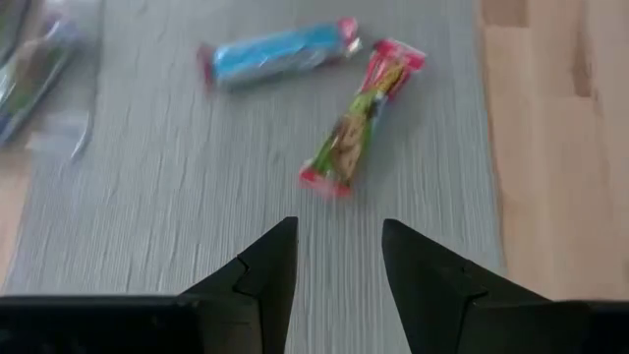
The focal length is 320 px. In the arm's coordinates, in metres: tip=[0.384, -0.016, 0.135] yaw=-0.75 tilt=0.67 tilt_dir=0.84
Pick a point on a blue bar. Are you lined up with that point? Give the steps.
Blue bar: at (280, 53)
Where the gripper would land if lowered straight down: (334, 262)
Error right in the image ≈ -0.042 m
Error up in the image ≈ 0.161 m
Image right, in the arm's axes = (cos(yaw), sin(yaw)) = (cos(-0.75), sin(-0.75)) = (0.732, -0.682)
Image up, in the arm's axes = (-sin(yaw), cos(yaw)) = (0.682, 0.732)
Move = error right · image right + error up · image up = -0.042 · (0.732, -0.682) + 0.161 · (0.682, 0.732) = (0.079, 0.146) m
New position = tip + move = (0.384, -0.016) + (0.079, 0.146) = (0.463, 0.130) m
Length of the move = √(0.079² + 0.146²) = 0.166 m
Lined up (within 0.02 m)? 0.166 ≥ 0.02, so no
